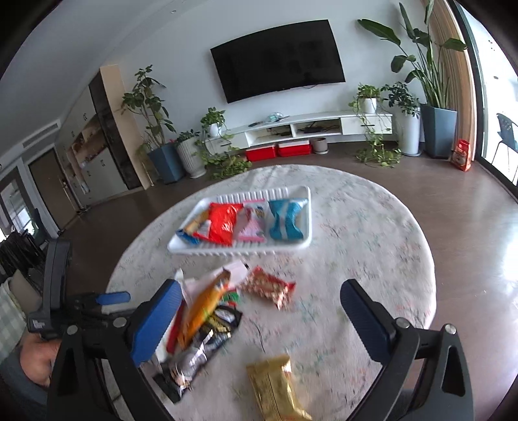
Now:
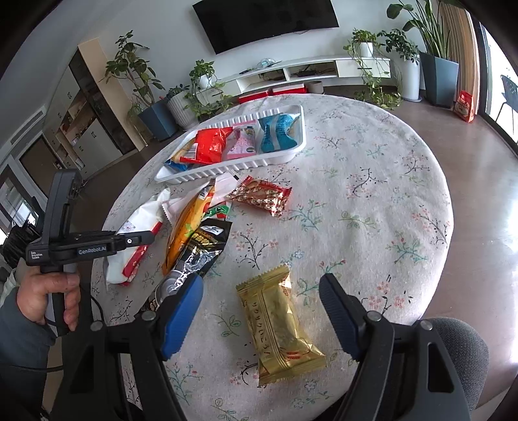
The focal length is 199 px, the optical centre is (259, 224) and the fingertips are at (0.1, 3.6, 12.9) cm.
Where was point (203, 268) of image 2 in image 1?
[217, 347]
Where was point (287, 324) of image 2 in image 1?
[287, 398]
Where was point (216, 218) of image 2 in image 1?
[228, 305]
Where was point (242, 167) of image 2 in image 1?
[252, 253]
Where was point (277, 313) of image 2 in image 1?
[279, 390]
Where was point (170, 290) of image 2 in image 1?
[189, 365]
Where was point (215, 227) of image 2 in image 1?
[227, 312]
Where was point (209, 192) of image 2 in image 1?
[224, 284]
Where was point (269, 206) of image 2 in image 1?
[275, 300]
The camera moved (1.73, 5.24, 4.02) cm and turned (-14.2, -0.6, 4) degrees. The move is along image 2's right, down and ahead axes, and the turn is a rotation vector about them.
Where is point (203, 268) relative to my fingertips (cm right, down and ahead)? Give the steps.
Same point in image 1: (217, 347)
Lens distortion: too large to triangulate
Depth by eye ≈ 19.1 cm
Right of the camera ≈ -5.7 cm
Down from the camera ≈ 4.4 cm
Offset = (right, down, depth) − fingertips = (-5.7, 4.4, 19.1) − (0.1, 3.6, 12.9) = (-5.8, 0.8, 6.2) cm
Between the fingers? no
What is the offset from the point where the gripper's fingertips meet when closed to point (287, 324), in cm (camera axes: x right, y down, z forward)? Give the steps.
Same point in image 1: (287, 398)
Lens distortion: too large to triangulate
Depth by eye ≈ 12.4 cm
Right of the camera ≈ 2.0 cm
Down from the camera ≈ 6.9 cm
Offset = (right, down, depth) − fingertips = (2.0, 6.9, 12.4) − (0.1, 3.6, 12.9) = (1.9, 3.3, -0.5) cm
Between the fingers? no
